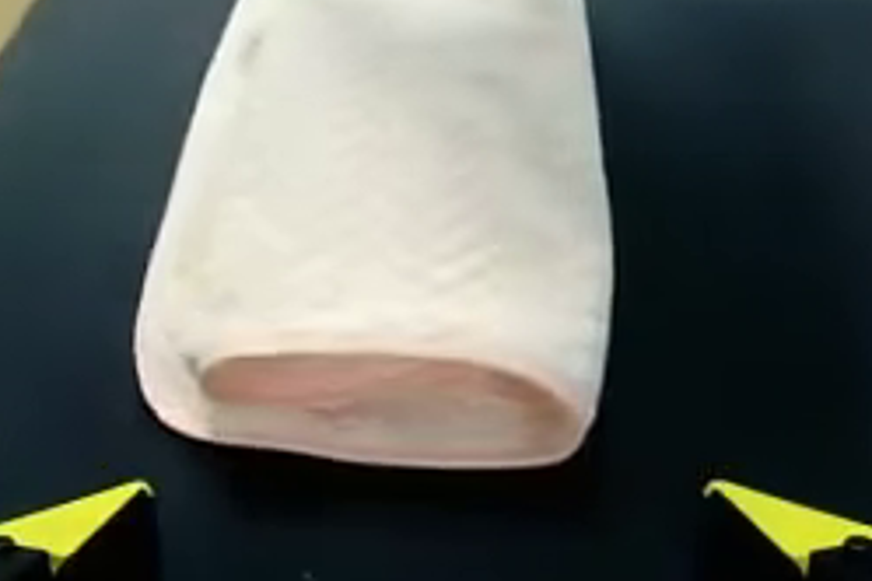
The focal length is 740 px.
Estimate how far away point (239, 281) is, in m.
0.281
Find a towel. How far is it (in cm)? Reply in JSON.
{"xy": [376, 285], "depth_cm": 27.6}
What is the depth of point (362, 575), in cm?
25.1
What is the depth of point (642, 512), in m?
0.266
